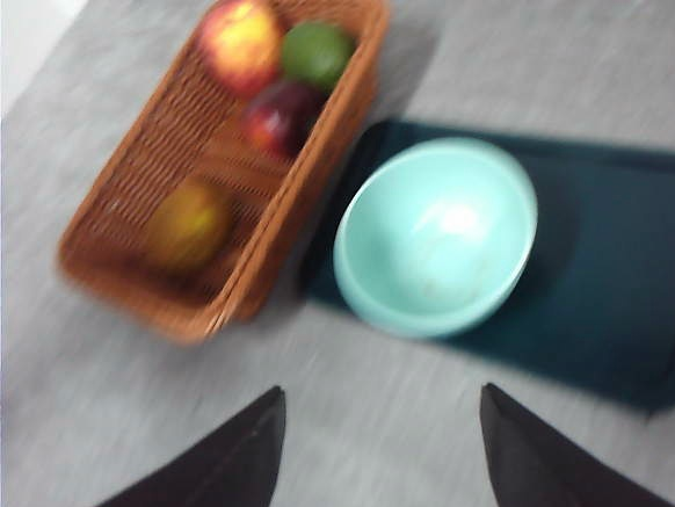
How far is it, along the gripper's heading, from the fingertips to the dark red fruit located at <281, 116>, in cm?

30.7

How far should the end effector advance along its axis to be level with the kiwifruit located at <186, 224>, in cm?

28.4

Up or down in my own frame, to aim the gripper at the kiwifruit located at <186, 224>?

down

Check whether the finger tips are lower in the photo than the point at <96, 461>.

no

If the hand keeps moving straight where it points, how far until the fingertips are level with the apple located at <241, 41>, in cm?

37.4

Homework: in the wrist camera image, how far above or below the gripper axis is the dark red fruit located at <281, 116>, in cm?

up 4.2

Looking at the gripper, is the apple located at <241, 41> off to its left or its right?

left

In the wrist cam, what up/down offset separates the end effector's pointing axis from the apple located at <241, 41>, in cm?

up 9.7

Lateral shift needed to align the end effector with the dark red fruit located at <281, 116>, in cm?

left 7.5

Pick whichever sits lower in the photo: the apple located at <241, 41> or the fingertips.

the fingertips

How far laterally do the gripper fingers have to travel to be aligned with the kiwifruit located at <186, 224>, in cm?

left 14.9

